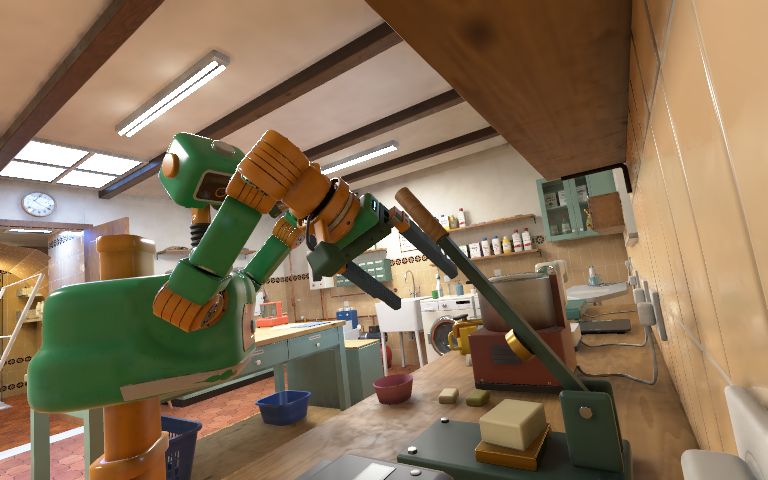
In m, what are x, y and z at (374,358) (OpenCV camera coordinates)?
(-0.078, 0.978, 2.989)

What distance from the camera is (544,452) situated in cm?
42.9

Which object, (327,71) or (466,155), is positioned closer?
(327,71)

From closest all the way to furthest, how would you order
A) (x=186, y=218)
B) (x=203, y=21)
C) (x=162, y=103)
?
1. (x=203, y=21)
2. (x=162, y=103)
3. (x=186, y=218)

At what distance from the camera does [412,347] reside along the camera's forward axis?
4.717 m

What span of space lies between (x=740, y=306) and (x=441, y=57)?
0.910 ft

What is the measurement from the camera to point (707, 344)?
26.3 cm

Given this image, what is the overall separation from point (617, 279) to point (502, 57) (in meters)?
3.874

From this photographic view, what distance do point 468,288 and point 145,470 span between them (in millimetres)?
3963

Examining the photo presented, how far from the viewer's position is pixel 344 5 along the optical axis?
1841mm

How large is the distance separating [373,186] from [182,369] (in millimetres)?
4655

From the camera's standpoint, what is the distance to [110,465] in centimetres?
61.3

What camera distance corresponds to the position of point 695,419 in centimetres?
43.6

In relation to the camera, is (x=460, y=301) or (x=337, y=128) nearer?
(x=337, y=128)

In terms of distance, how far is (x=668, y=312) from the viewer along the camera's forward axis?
509 mm

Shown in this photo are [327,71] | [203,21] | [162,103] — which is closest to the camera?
[203,21]

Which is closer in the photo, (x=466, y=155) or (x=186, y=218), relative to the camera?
(x=466, y=155)

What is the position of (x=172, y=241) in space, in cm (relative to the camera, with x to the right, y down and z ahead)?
(-272.3, 1.9, 466.6)

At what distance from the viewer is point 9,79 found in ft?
6.842

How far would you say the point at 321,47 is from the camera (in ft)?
7.010

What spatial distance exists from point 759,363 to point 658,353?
2.943 feet

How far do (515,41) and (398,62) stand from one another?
228.2 cm

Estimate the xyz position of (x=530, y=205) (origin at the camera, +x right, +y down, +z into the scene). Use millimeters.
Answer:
(1608, -379, 3977)
